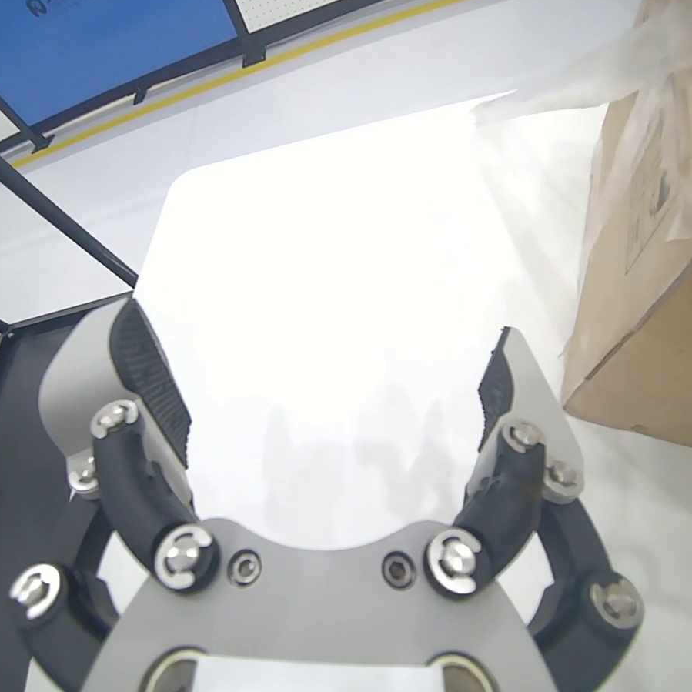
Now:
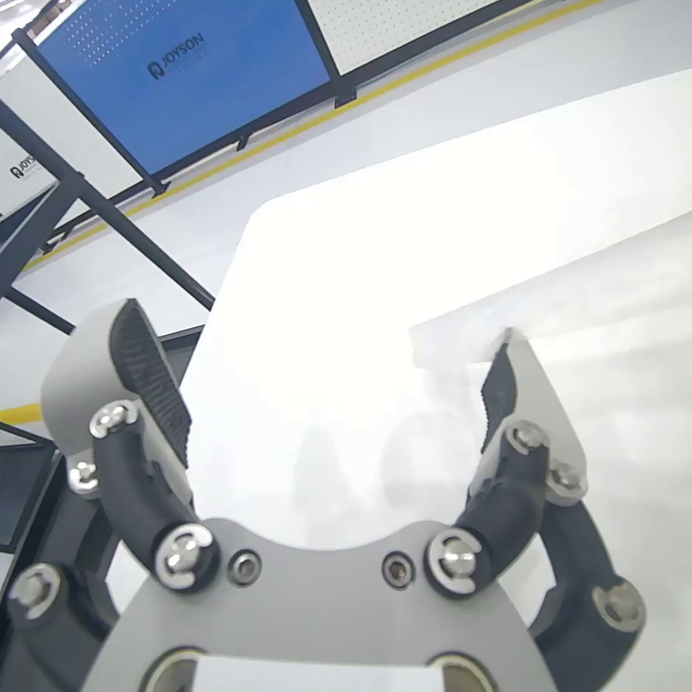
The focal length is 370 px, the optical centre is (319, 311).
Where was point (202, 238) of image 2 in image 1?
[101, 201]
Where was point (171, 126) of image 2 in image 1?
[56, 71]
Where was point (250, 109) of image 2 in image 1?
[151, 60]
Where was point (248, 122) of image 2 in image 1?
[145, 73]
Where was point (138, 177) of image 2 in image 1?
[13, 128]
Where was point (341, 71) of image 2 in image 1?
[249, 28]
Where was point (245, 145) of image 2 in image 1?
[142, 99]
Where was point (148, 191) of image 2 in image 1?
[26, 144]
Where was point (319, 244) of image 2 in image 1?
[243, 218]
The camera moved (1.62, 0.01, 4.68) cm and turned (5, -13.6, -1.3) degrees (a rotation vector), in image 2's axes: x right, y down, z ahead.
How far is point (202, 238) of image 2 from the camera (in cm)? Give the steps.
Match in image 1: (101, 201)
Lens distortion: small
Without the rotation = (101, 201) rotated by (-5, 13.6, 1.3) degrees = (211, 241)
Shift in x = 211 − 202 = 9 px, too small to triangulate
Depth by eye ≈ 191.2 cm
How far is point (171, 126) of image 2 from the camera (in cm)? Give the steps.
Match in image 1: (56, 71)
Lens distortion: too large to triangulate
Depth by eye ≈ 228.7 cm
